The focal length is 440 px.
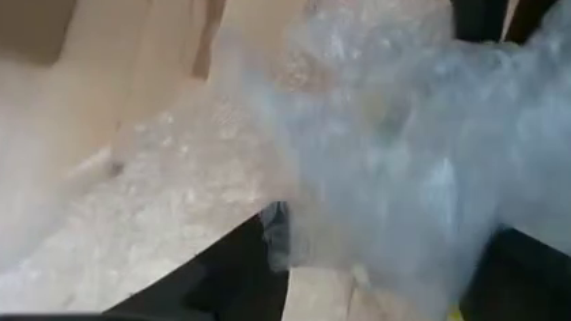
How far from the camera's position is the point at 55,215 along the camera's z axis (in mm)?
267

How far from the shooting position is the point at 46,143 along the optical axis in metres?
0.27

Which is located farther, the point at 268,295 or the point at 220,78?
the point at 220,78

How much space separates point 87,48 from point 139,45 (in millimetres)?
32

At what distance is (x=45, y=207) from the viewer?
268mm

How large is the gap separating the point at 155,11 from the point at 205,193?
0.12 metres

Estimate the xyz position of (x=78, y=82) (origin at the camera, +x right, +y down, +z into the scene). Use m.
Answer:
(-0.122, -0.047, 0.274)

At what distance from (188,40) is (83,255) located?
13.6cm

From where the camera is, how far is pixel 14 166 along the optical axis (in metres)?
0.27

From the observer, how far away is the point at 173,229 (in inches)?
10.03

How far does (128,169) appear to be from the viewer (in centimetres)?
26.3

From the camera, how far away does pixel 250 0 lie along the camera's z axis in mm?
263

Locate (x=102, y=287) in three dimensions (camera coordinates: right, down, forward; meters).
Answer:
(-0.100, 0.070, 0.258)

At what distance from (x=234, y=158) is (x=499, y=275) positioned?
192mm

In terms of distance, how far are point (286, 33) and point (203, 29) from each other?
5.0cm

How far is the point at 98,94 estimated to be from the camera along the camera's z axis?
0.889 feet

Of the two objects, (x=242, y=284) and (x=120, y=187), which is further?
(x=120, y=187)

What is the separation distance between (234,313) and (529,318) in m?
0.04

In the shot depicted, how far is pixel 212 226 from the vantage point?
0.25 m

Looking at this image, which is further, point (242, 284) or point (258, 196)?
point (258, 196)

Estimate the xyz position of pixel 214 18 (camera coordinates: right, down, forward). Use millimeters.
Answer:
(-42, -85, 265)
